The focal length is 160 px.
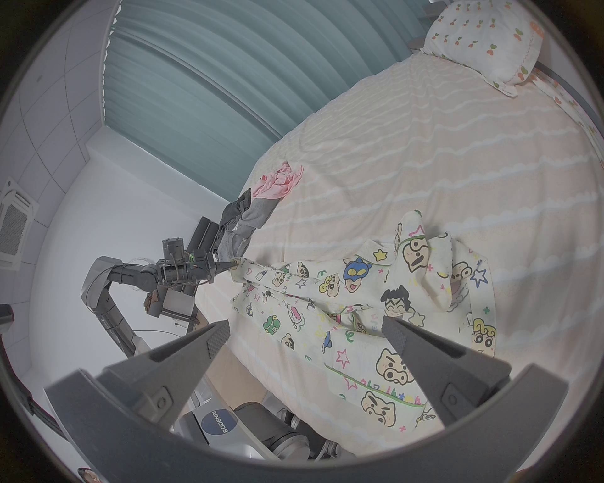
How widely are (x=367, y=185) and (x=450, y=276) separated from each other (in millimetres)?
264

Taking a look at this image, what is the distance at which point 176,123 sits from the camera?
131.1 centimetres

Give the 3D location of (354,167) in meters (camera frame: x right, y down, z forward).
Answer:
(0.141, -0.195, 0.397)

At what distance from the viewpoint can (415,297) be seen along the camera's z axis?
14.3 centimetres

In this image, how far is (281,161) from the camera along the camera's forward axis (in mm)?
903

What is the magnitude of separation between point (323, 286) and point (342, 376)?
5.70 inches

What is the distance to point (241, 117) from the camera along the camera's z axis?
4.148 ft

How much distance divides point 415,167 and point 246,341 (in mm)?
584

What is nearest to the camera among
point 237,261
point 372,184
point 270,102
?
point 372,184

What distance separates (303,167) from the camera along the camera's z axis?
2.010 feet

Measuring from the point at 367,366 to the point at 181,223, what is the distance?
9.288ft

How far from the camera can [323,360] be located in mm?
223

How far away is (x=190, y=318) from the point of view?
6.608 feet

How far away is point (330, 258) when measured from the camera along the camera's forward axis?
0.319 meters

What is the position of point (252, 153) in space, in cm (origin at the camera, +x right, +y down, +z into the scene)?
(-55.7, -99.4, 166.2)

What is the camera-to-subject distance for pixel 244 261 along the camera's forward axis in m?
0.485

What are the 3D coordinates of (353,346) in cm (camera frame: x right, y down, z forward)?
(6.7, 13.6, 18.5)

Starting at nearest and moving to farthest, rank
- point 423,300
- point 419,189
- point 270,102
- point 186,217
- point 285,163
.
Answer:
point 423,300
point 419,189
point 285,163
point 270,102
point 186,217

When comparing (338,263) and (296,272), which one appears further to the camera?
(296,272)

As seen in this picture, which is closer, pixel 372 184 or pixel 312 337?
pixel 312 337

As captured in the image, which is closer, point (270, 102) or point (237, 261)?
point (237, 261)

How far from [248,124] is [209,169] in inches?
39.23

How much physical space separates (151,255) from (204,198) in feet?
3.956
